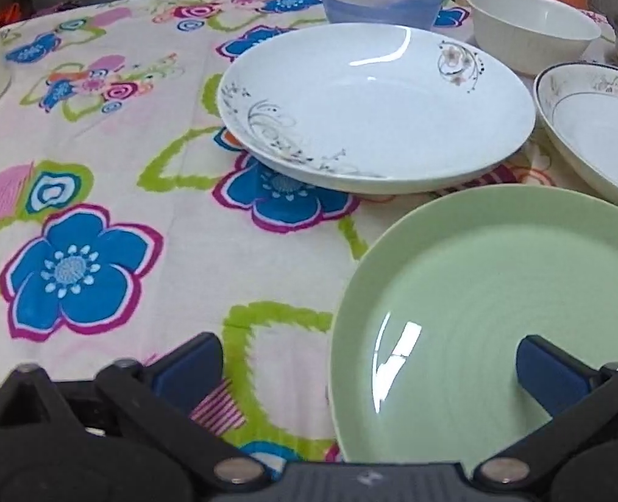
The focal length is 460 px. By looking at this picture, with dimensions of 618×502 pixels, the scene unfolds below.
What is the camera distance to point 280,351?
0.545 ft

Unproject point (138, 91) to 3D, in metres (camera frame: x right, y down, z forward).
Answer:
(-0.128, -0.114, 0.302)

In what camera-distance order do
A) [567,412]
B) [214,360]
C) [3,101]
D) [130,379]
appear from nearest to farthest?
1. [567,412]
2. [130,379]
3. [214,360]
4. [3,101]

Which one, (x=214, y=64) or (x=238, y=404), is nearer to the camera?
(x=238, y=404)

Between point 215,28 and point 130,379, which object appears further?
point 215,28

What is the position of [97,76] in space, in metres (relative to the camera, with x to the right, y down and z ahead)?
(-0.179, -0.139, 0.327)

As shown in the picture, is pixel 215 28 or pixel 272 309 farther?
pixel 215 28

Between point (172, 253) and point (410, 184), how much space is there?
109 mm

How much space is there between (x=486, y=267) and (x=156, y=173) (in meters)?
0.176

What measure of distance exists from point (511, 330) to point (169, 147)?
0.206 m

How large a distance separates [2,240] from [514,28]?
348 millimetres

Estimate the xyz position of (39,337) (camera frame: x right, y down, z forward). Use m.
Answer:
(-0.119, 0.038, 0.170)

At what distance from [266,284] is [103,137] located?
0.163m

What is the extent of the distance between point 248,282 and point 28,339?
10.4 cm

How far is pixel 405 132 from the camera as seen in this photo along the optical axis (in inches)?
9.91

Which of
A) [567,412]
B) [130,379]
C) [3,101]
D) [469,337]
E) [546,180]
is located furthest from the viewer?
[3,101]

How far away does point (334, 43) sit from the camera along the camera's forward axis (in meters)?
0.288

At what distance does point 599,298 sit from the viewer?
6.73 inches

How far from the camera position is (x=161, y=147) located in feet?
0.829

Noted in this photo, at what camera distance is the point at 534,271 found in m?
0.184

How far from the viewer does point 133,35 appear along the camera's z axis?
1.242 ft

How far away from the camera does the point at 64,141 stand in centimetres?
26.4

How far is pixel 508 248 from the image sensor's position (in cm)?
19.3
